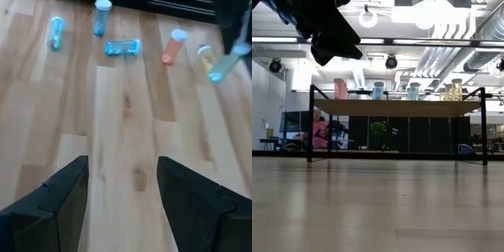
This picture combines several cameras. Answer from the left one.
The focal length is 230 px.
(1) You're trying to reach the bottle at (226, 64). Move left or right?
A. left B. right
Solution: B.
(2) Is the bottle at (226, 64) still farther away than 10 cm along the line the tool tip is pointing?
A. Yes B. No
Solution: A.
